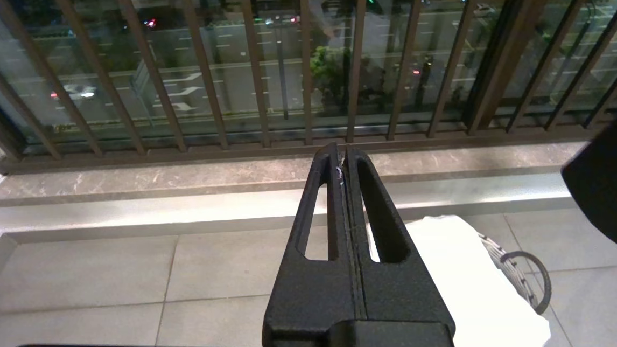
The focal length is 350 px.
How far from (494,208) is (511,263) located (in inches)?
19.34

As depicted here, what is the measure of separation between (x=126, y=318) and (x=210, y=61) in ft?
2.640

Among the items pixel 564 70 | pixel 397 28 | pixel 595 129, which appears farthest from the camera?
pixel 595 129

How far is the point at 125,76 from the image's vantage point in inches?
34.88

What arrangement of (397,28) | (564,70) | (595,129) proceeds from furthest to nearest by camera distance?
(595,129)
(564,70)
(397,28)

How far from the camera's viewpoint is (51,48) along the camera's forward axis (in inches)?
32.26

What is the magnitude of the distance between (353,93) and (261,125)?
0.276 meters

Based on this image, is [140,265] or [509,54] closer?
[509,54]

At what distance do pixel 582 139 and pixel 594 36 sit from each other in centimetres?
34.5

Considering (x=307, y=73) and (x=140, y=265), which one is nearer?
(x=307, y=73)

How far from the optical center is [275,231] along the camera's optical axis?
124.5 centimetres

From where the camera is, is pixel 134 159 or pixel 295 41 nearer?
pixel 295 41

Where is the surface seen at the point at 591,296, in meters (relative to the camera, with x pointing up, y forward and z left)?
(-0.378, 1.078, -0.872)

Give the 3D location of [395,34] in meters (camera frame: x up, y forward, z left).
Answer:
(0.340, 0.855, -0.213)

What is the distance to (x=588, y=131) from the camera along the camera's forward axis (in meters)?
1.085

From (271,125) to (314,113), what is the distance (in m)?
0.134

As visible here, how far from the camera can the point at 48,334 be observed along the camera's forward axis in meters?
1.040

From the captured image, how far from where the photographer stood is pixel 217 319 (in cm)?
106.1

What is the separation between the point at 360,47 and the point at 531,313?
0.693m

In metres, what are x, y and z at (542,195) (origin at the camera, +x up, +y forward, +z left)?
(-0.076, 1.218, -0.814)

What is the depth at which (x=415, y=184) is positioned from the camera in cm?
113.6

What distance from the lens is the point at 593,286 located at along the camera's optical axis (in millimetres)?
1097

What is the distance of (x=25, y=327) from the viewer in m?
1.055
